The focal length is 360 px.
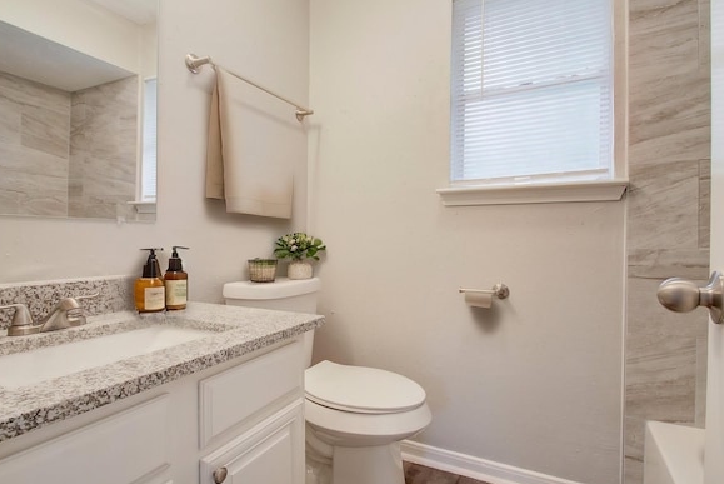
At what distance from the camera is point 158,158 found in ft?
3.78

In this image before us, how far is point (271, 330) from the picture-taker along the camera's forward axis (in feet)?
2.62

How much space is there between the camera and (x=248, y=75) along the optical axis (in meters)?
1.50

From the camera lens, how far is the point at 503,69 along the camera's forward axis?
1.49 metres

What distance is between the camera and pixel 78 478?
48 centimetres

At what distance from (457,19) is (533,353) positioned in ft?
4.68

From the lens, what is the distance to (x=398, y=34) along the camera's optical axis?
1.64 metres

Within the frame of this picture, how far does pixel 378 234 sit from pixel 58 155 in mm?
1142

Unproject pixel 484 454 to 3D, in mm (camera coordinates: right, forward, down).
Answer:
(499, 1468, 866)

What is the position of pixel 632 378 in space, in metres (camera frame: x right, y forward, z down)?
(0.93, 1.23, 0.47)

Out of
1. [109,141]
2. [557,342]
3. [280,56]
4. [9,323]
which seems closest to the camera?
[9,323]

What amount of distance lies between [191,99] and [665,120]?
1607 millimetres

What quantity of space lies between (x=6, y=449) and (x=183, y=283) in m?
0.63

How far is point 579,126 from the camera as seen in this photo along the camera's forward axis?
4.51 feet

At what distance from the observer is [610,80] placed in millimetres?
1321

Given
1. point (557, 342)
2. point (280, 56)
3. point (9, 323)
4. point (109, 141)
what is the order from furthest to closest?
point (280, 56)
point (557, 342)
point (109, 141)
point (9, 323)

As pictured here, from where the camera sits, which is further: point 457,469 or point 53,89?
point 457,469

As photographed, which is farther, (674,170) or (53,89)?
(674,170)

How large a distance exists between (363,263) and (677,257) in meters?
1.16

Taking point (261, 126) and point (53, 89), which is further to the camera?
point (261, 126)

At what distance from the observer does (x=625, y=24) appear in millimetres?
1269

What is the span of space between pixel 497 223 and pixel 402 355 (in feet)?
2.35

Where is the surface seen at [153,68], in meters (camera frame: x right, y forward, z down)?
(-0.65, 1.13, -0.54)
